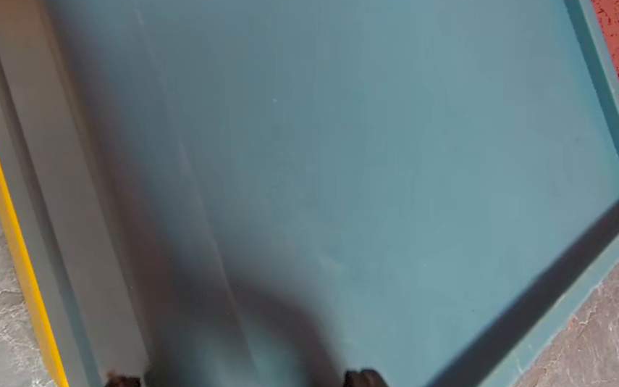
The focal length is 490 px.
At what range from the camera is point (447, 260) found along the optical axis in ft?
0.432

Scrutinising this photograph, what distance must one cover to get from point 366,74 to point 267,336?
62mm

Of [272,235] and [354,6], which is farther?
[354,6]

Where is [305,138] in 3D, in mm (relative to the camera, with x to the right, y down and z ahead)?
(-2, -12, 108)

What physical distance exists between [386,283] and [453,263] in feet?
0.079

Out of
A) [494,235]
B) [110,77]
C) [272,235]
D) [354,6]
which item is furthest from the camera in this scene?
[494,235]

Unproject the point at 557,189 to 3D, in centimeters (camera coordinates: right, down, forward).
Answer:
(7.6, -0.3, 16.6)

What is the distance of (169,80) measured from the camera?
88mm

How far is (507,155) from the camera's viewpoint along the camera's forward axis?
153 mm

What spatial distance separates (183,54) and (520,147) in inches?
4.35

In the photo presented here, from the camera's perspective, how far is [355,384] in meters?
0.096

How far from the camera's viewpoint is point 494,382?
133mm

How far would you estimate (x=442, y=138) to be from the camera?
13.6 cm

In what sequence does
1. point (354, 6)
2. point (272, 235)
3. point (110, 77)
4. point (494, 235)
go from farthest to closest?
point (494, 235) → point (354, 6) → point (272, 235) → point (110, 77)

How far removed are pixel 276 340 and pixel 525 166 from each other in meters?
0.099

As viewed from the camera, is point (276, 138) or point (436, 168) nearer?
point (276, 138)

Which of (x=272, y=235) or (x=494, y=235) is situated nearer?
(x=272, y=235)

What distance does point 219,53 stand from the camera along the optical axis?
0.096m

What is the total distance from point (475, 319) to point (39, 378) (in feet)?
0.776

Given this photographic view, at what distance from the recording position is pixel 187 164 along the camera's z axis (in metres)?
0.087

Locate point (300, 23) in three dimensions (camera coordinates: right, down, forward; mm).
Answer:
(-3, -37, 110)

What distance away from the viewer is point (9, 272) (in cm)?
25.5

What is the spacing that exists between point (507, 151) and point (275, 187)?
0.083 metres
